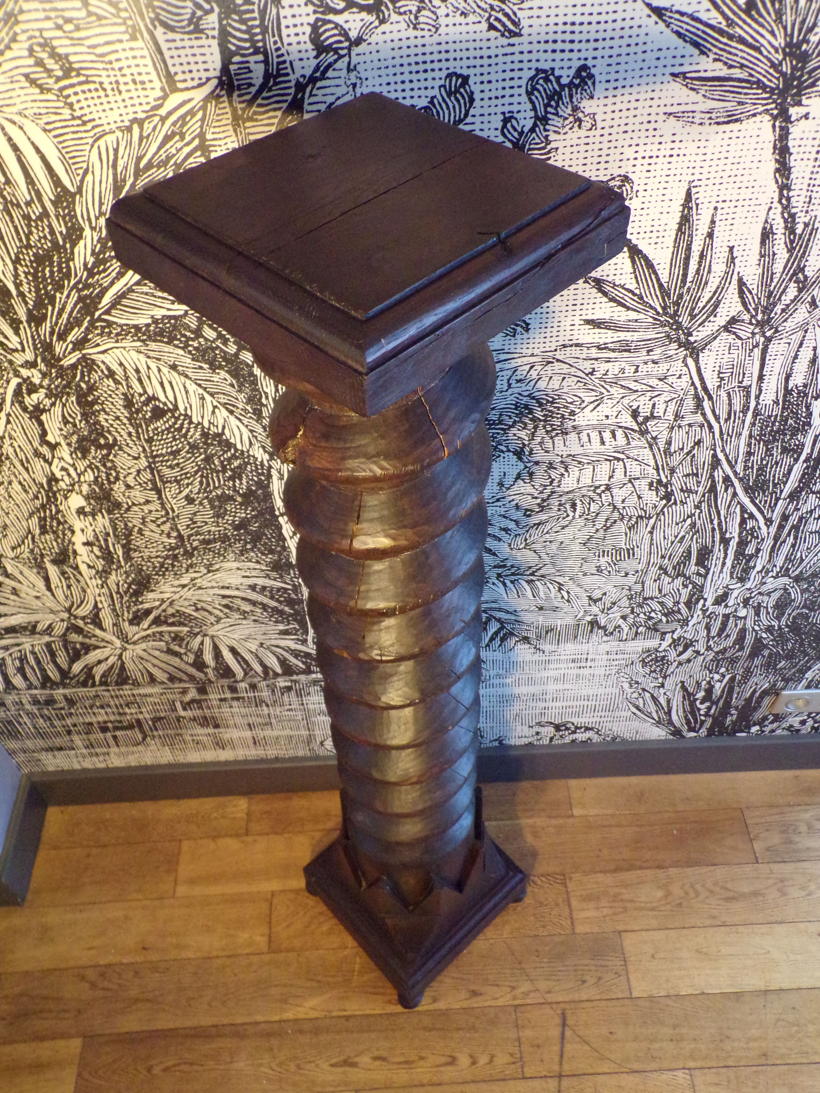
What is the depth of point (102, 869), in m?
1.620
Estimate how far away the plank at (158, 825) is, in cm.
169.2
